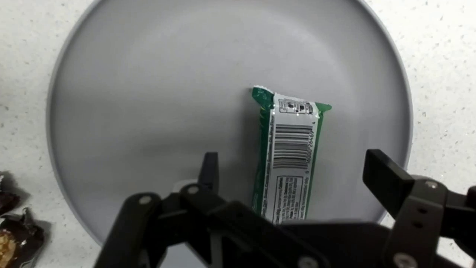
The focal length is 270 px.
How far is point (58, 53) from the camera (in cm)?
19.8
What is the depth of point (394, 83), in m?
0.196
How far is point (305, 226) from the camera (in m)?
0.092
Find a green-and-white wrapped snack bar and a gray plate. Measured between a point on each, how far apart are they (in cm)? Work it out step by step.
Green-and-white wrapped snack bar: pixel (291, 149), depth ~ 18.7 cm
Gray plate: pixel (148, 74), depth ~ 19.9 cm
Offset across the image ~ 11.6 cm
Depth offset = 19.9 - 18.7 = 1.2 cm
Total distance = sqrt(offset across the image**2 + depth offset**2) = sqrt(11.6**2 + 1.2**2) = 11.7 cm
